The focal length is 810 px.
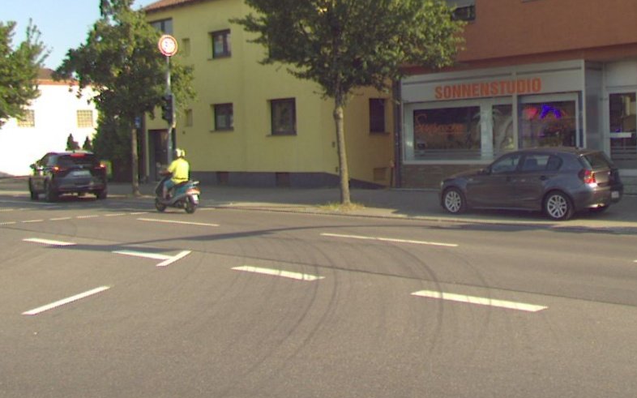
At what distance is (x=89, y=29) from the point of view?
89.5ft

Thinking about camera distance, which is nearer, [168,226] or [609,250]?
[609,250]

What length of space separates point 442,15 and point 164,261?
11351 mm

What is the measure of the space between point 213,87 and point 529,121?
13.9 m

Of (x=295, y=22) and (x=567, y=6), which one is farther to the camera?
(x=295, y=22)

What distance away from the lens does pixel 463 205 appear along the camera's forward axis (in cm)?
1759

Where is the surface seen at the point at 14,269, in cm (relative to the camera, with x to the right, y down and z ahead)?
(-411, 91, 1152)

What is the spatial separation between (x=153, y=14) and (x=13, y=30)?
800 cm

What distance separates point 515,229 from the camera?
15.7 metres

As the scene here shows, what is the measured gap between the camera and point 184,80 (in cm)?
2668

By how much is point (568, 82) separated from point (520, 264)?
36.7ft

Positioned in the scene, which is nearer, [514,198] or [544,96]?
[514,198]

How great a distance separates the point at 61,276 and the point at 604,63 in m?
15.0

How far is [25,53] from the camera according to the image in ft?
127

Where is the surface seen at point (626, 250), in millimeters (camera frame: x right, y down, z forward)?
(4728, 764, 12081)

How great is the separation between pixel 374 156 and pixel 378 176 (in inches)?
32.9

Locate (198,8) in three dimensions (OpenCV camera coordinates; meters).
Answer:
(-4.61, -7.22, 31.65)

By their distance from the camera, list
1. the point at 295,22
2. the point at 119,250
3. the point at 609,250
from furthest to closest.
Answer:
the point at 295,22, the point at 119,250, the point at 609,250

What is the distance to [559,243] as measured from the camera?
13.1 metres

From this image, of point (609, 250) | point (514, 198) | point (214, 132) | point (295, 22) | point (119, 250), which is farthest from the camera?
point (214, 132)

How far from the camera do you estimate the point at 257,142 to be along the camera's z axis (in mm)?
29667

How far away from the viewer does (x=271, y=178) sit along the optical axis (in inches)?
1150

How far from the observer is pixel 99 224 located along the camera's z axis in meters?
19.3
